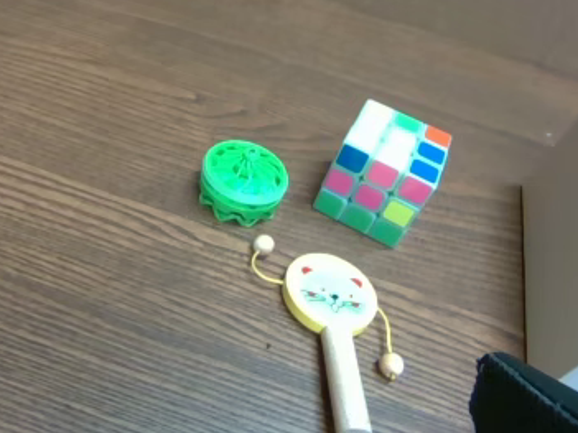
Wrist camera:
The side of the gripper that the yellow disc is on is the right.
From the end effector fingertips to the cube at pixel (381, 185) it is 9 inches.
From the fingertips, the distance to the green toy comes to 9 inches.
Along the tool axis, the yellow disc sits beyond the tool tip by 6 inches.
